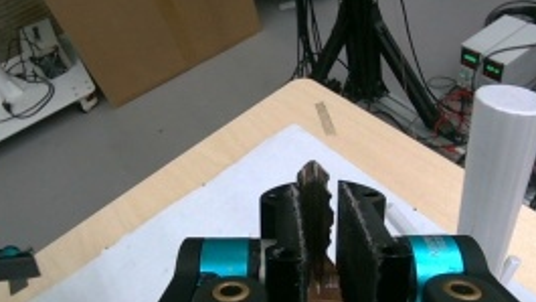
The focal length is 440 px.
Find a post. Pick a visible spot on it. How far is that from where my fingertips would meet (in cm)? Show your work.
Where the fingertips would meet: at (307, 229), depth ≈ 11.2 cm
Post: at (498, 165), depth ≈ 13.2 cm
Forward = object depth - fingertip depth = 13.2 - 11.2 = 2.0 cm
Right of the fingertips ≈ 5.9 cm
Down from the fingertips ≈ -1.8 cm
Total distance = √(forward² + right² + down²) = √(2.0² + 5.9² + (-1.8)²) = 6.5 cm
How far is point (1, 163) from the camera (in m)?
1.819
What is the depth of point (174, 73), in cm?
192.2
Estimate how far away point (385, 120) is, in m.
1.474
